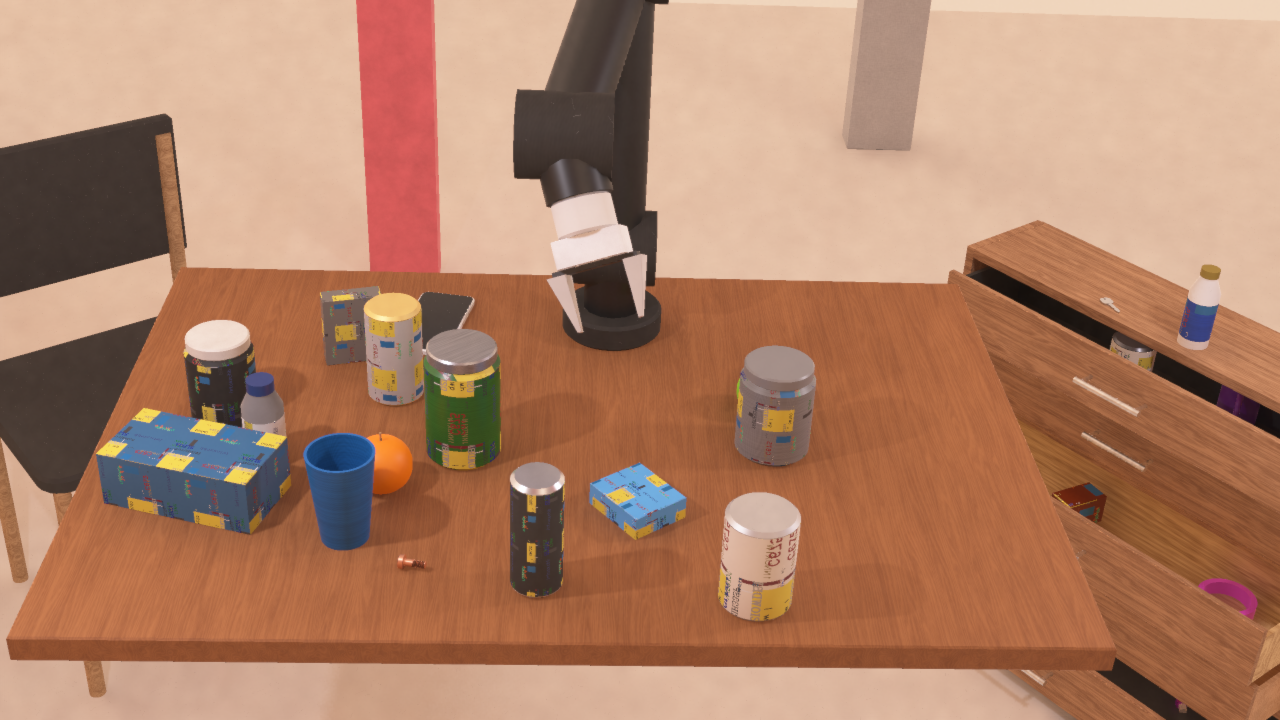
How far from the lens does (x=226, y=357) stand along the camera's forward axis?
1756 mm

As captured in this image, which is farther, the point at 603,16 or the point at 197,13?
the point at 197,13

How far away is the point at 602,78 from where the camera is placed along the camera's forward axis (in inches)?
67.56

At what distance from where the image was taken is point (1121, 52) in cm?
581.7

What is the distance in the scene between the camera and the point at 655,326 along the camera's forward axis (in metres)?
2.017

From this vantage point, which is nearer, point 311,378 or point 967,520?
point 967,520

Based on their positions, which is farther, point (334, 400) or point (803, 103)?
point (803, 103)

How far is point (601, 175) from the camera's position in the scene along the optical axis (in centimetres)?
168.7

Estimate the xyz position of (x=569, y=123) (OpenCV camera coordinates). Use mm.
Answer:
(-74, -250, 1665)

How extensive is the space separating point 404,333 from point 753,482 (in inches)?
17.16

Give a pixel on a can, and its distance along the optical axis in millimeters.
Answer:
(536,529), 1529 millimeters

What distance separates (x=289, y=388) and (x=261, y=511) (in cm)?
26.5

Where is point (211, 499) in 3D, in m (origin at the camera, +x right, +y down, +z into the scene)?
(-0.445, 0.145, 1.635)

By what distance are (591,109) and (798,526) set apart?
1.627 ft

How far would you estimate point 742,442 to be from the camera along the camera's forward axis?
179.4 cm

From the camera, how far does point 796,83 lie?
17.731 feet

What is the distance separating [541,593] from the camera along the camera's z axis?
1.571 m

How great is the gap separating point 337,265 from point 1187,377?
225.4 centimetres
